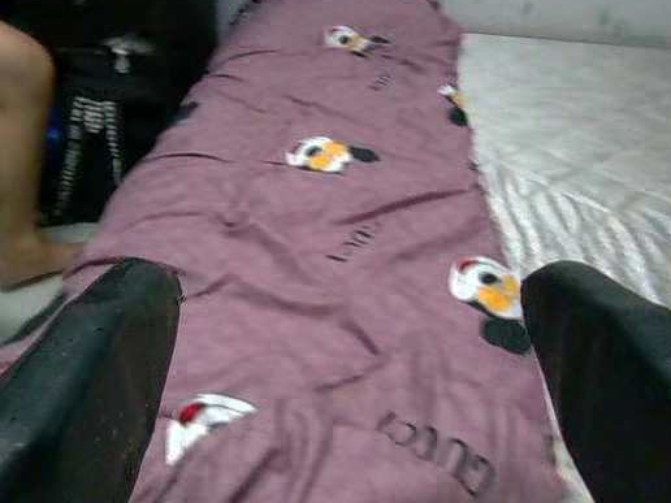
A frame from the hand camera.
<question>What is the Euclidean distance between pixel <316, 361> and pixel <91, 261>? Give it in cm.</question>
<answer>29.4 cm</answer>
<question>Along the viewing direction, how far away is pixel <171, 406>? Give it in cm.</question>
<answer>43.0 cm</answer>
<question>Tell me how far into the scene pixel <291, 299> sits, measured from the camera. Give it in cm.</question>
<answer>53.3 cm</answer>
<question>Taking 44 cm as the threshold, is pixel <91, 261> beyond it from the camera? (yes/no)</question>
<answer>yes</answer>
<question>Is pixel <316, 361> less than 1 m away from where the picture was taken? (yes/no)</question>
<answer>yes</answer>
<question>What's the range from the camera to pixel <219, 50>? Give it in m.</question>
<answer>1.148 m</answer>
